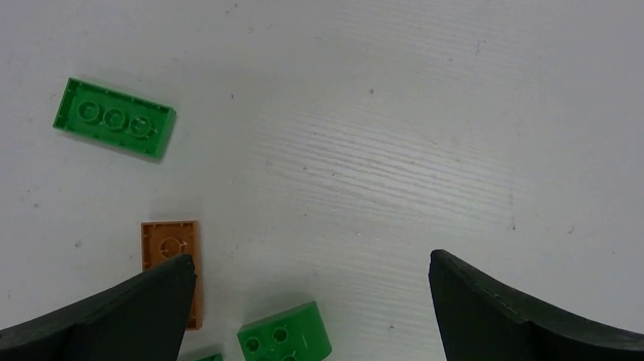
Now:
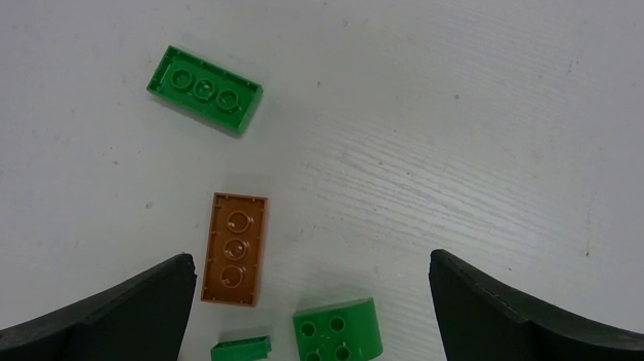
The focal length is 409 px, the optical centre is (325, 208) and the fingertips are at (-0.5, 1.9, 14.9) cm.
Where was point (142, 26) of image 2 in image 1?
[38, 59]
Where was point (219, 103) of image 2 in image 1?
[132, 131]
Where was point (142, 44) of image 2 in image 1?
[42, 79]
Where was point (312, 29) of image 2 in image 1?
[218, 40]
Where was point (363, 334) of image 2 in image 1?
[309, 339]
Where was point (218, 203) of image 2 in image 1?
[147, 232]
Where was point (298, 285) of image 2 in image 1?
[240, 300]
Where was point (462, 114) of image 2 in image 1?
[379, 108]
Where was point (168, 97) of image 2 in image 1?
[78, 131]
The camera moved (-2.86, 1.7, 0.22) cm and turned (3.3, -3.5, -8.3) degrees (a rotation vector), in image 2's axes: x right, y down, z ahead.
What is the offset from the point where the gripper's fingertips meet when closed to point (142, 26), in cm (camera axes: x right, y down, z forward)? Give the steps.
Match in image 1: (38, 59)
Lens distortion: small
Without the rotation = (38, 59) rotated by (-3.3, 3.5, 8.3) degrees = (100, 55)
Shift in x = 100 - 142 = -42 px
Pixels from centre = 100 - 325 = -225 px
Depth = (focal length * move right - pixels from centre * move ahead) / shift = (409 * (-2.86) - (-225) * 0.22) / (-42) = (-1169.74 - (-49.5)) / (-42) = -1120.24 / (-42) = 26.7 cm
Right of the camera: about -12.1 cm
Down from the camera: about -12.1 cm
Offset = (right, down, depth) - fingertips = (-12.1, -12.1, 26.7) - (-0.5, 1.9, 14.9) = (-11.6, -14.0, 11.8) cm
Between the fingers? no
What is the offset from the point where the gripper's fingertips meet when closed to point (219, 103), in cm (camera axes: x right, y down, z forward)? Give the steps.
Match in image 1: (132, 131)
Lens distortion: small
Without the rotation = (132, 131) rotated by (-3.3, 3.5, 8.3) degrees = (174, 132)
Shift in x = 174 - 219 = -45 px
Pixels from centre = 174 - 325 = -151 px
Depth = (focal length * move right - pixels from centre * move ahead) / shift = (409 * (-2.86) - (-151) * 0.22) / (-45) = (-1169.74 - (-33.22)) / (-45) = -1136.52 / (-45) = 25.3 cm
Right of the camera = (x - centre x) * depth / focal length = (219 - 325) * 25.3 / 409 = -6.6 cm
Down from the camera = (y - centre y) * depth / focal length = (103 - 208) * 25.3 / 409 = -6.5 cm
Offset = (right, down, depth) - fingertips = (-6.6, -6.5, 25.3) - (-0.5, 1.9, 14.9) = (-6.1, -8.4, 10.4) cm
Between the fingers? no
